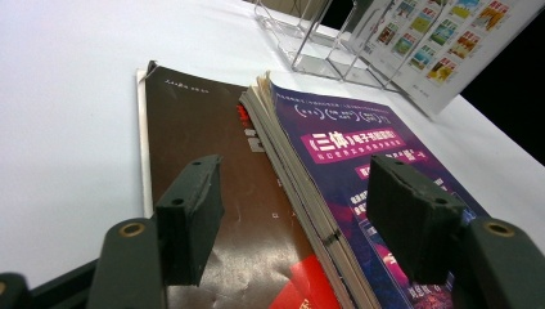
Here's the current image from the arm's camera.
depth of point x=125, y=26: 23.9 cm
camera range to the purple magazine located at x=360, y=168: 20.1 cm
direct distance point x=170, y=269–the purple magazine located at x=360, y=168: 16.1 cm
